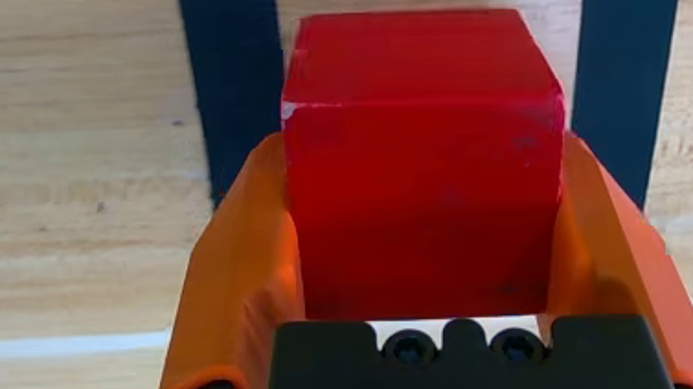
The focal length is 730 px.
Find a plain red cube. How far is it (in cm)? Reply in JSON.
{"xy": [421, 118], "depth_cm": 10.6}
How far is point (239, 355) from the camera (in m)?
0.090
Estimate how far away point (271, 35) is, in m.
0.150
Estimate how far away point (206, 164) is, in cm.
16.4
